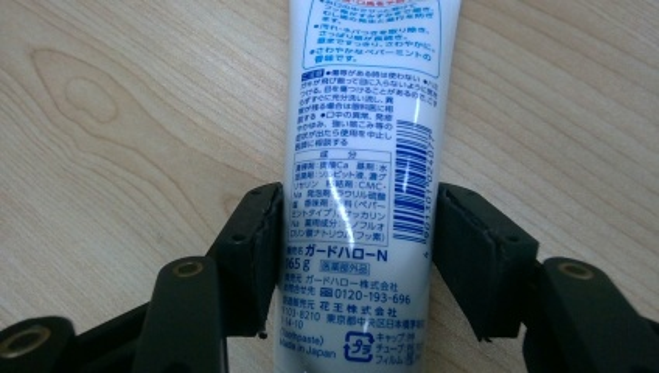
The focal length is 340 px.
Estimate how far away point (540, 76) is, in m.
0.116
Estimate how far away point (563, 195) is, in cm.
11.1
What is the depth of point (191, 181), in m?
0.120
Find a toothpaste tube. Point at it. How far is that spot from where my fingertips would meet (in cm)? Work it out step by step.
Where the fingertips would meet: pixel (355, 212), depth ≈ 11.2 cm
Toothpaste tube: pixel (361, 179), depth ≈ 8.4 cm
Forward = object depth − fingertip depth = 8.4 − 11.2 = -2.8 cm
Right of the fingertips ≈ -0.1 cm
Down from the fingertips ≈ -1.0 cm
Distance = √(forward² + right² + down²) = √((-2.8)² + (-0.1)² + (-1.0)²) = 3.0 cm
